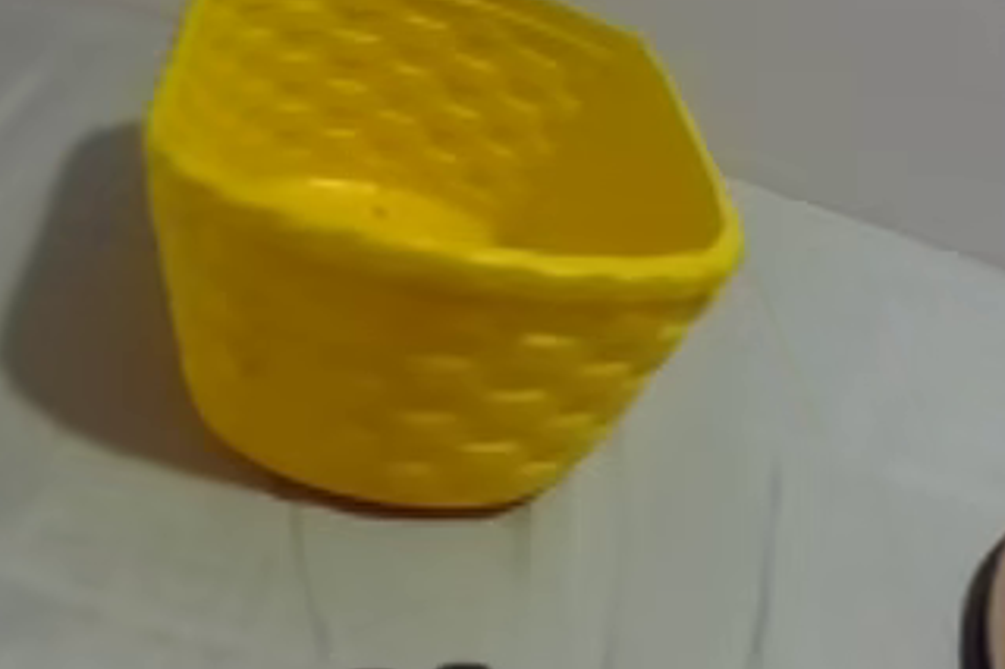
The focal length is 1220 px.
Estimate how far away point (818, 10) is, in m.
0.62
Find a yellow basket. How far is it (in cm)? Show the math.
Location: (422, 328)
Edge pixels: (149, 146), (683, 331)
Size in the image = √((683 - 149)² + (331 - 146)²) = 565 px
Real size ≈ 16.9 cm
Distance from the camera = focal length × real size / size in the image = 1220 × 16.9 / 565 = 36.5 cm
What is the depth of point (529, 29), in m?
0.51
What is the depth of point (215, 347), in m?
0.38
